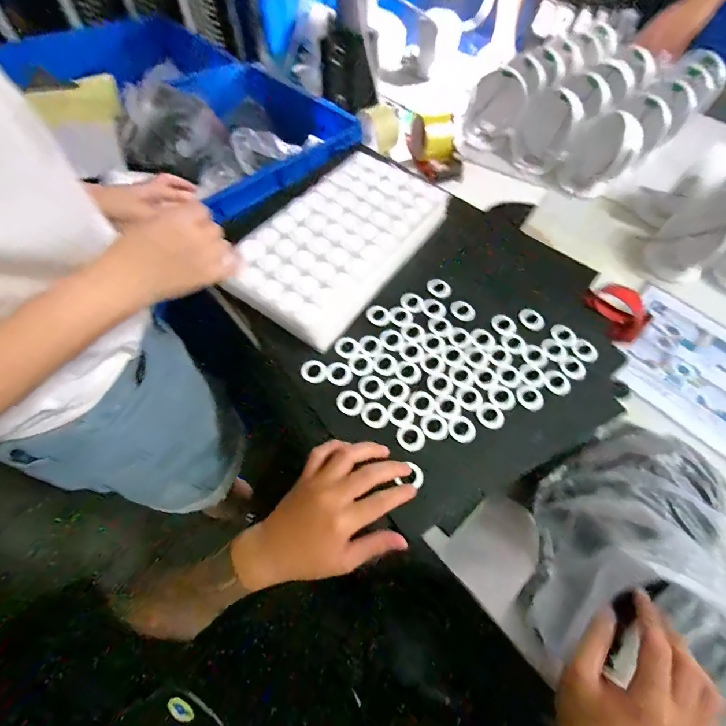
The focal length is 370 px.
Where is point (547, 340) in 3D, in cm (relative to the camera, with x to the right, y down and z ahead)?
(24.0, -2.9, 47.7)

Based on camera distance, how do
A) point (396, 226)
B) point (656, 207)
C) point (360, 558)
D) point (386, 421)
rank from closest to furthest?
1. point (360, 558)
2. point (386, 421)
3. point (396, 226)
4. point (656, 207)

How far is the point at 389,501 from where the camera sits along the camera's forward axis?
35.2 cm

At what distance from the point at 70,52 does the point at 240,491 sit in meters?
1.329

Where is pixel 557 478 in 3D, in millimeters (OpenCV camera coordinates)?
(208, 124, 392)

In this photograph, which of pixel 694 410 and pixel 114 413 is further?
pixel 694 410

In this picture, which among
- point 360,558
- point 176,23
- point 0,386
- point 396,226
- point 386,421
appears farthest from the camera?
point 176,23

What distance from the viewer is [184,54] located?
126.0 centimetres

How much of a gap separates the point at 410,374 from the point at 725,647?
390 mm

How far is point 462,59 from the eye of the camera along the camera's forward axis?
100.9 cm

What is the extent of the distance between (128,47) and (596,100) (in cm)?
134.7

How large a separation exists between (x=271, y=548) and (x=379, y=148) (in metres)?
0.767

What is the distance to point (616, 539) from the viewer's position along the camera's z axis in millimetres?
310

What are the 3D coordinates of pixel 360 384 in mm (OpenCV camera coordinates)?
(-3, 26, 434)

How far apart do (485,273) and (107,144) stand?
920 millimetres

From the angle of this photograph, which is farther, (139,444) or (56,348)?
(139,444)

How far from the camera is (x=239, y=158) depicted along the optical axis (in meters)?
0.716

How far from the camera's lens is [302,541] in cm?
33.4

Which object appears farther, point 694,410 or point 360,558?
point 694,410

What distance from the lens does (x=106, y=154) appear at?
2.876 feet

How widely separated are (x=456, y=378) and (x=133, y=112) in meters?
0.745

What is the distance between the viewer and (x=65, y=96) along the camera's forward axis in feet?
2.388

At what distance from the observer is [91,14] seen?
1.035 meters
